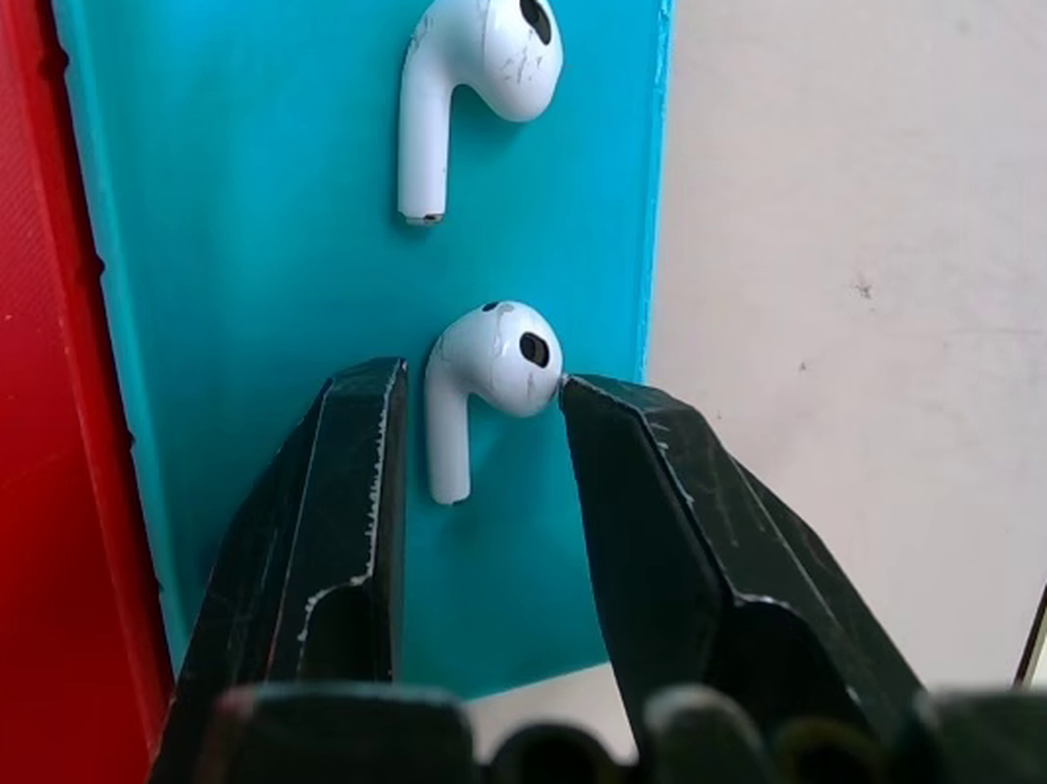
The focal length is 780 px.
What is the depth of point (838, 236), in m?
0.130
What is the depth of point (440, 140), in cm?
9.3
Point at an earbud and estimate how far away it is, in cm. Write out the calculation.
Position in the image: (481, 387)
Endpoints: (426, 448), (541, 316)
Size in the image = sqrt((541 - 426)**2 + (448 - 316)**2) = 175 px
Actual size ~ 2.3 cm
Depth = focal length * actual size / size in the image = 780 * 2.3 / 175 = 10.3 cm
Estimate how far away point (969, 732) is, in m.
0.046
